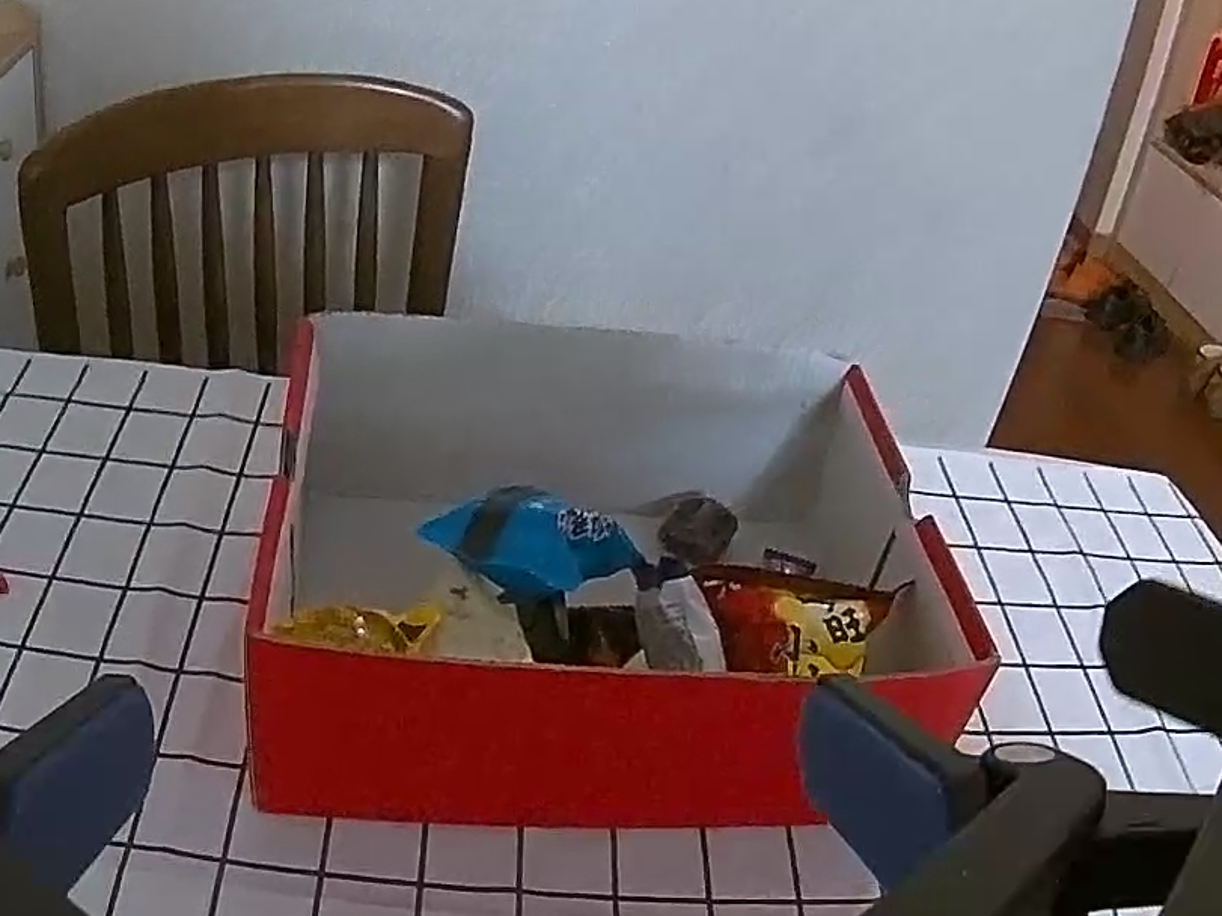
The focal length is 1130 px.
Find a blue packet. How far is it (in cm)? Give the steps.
Position in the image: (528, 541)
Opposite edges: (509, 487), (550, 597)
Apparent span = √((550 − 509)² + (597 − 487)²) = 117 px
True span ≈ 4.8 cm
Depth = focal length × true span / apparent span = 1130 × 4.8 / 117 = 46.4 cm
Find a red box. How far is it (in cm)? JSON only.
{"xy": [410, 418], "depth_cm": 56.3}
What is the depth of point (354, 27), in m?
1.17
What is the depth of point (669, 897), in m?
0.41
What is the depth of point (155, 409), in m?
0.63
